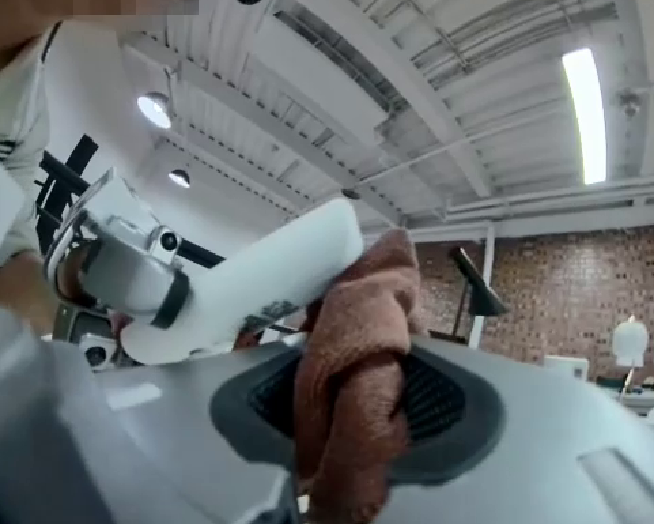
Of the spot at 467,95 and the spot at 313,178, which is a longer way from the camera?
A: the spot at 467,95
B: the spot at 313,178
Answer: B
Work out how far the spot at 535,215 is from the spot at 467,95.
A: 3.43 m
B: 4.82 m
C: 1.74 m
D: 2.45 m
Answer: C
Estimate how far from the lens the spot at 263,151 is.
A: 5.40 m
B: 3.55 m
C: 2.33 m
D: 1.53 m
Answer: B
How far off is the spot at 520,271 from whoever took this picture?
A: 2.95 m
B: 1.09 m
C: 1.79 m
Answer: C
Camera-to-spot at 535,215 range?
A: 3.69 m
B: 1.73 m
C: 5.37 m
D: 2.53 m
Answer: B
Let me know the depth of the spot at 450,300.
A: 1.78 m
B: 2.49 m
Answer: B
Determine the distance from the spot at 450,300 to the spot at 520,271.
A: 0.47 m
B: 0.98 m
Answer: B
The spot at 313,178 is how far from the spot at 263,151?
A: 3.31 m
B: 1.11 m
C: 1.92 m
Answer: B
